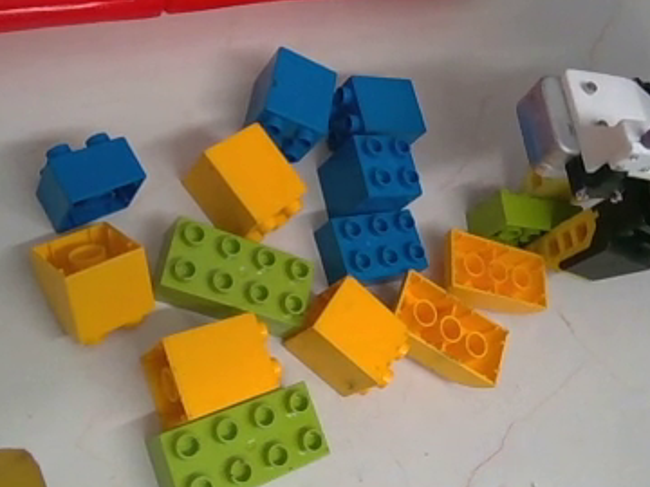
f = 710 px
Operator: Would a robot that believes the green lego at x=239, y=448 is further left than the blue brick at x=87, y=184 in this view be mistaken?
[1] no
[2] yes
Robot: 2
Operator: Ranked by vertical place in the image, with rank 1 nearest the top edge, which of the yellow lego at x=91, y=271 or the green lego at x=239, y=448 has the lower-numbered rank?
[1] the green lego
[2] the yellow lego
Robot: 2
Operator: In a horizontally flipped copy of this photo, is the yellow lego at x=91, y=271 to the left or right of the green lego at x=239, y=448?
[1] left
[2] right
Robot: 2
